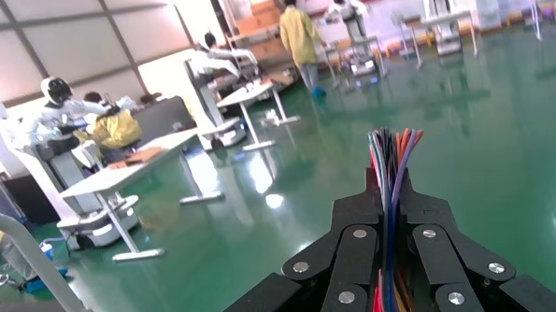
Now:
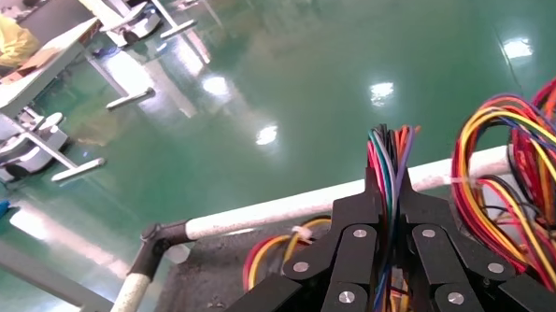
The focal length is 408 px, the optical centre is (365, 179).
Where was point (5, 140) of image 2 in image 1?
[87, 213]
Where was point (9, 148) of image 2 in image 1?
[89, 220]
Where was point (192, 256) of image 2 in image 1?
out of view
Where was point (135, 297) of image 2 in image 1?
out of view
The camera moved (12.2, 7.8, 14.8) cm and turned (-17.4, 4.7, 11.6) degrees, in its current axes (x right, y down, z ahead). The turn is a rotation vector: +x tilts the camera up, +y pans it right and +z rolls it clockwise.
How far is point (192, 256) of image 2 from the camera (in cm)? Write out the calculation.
In image 1: out of view, so can't triangulate
Estimated depth ≈ 56.3 cm
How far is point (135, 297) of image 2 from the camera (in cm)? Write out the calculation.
In image 1: out of view, so can't triangulate
Estimated depth ≈ 50.9 cm
